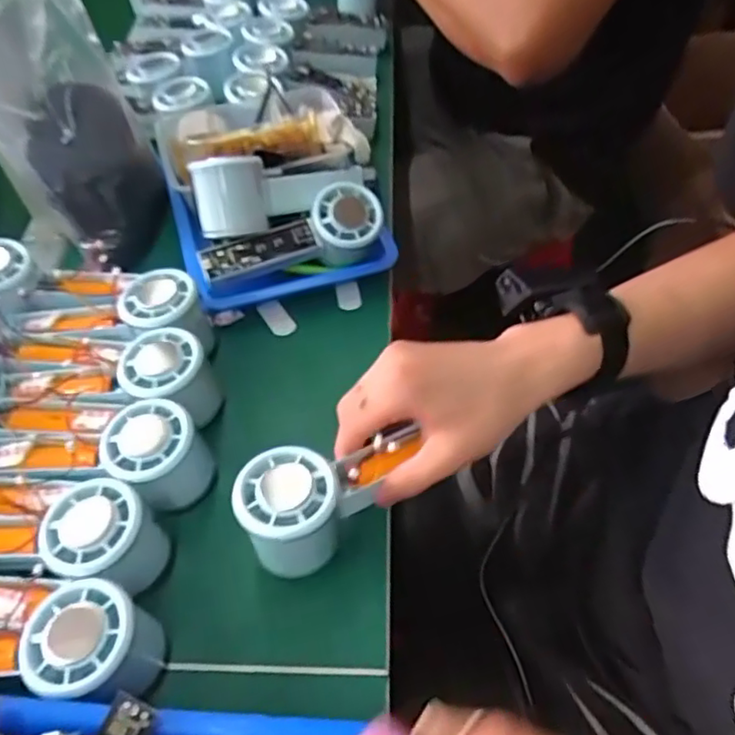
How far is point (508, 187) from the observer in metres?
0.853

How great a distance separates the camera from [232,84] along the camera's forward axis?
2.020ft

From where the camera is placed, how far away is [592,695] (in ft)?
1.265

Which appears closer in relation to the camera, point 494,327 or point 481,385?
point 481,385

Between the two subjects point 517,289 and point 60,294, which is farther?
point 60,294

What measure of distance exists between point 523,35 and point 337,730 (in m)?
0.610

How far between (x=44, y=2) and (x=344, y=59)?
309mm

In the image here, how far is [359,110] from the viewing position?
2.130 feet

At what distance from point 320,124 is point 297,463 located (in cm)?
33.8

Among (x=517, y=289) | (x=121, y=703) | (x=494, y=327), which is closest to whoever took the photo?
(x=121, y=703)

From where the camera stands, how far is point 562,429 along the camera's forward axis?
18.21 inches

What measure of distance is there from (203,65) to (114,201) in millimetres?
260

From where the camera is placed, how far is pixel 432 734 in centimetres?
23.4

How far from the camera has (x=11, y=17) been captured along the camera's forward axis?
1.513 ft

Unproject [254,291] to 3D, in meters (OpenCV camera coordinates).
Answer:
(-0.092, -0.062, 0.502)

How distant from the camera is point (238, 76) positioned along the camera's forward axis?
628 mm

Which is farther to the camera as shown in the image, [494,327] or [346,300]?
[494,327]

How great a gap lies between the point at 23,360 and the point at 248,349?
0.162 metres

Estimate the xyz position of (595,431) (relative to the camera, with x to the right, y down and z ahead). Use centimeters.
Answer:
(16.8, 4.7, 45.5)

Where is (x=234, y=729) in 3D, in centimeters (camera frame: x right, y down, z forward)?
(-6.3, 17.1, 29.1)

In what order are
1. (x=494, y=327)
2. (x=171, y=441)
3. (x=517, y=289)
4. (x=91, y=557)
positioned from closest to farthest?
(x=91, y=557) → (x=171, y=441) → (x=517, y=289) → (x=494, y=327)

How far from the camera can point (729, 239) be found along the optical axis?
42.8 centimetres

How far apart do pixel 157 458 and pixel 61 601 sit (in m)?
0.091
